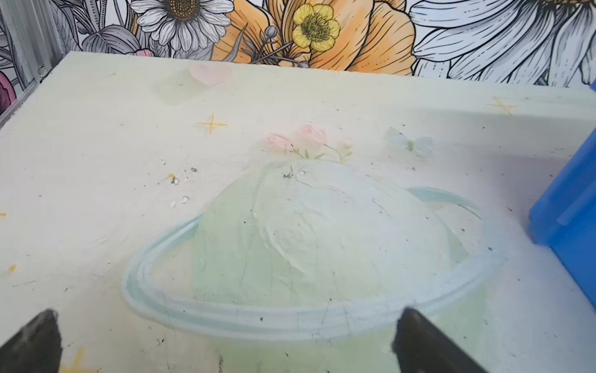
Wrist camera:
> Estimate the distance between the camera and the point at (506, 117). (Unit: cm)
Roughly 41.5cm
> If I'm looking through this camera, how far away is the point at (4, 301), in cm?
Roughly 18.9cm
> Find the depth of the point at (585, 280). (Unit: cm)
Roughly 27.3cm
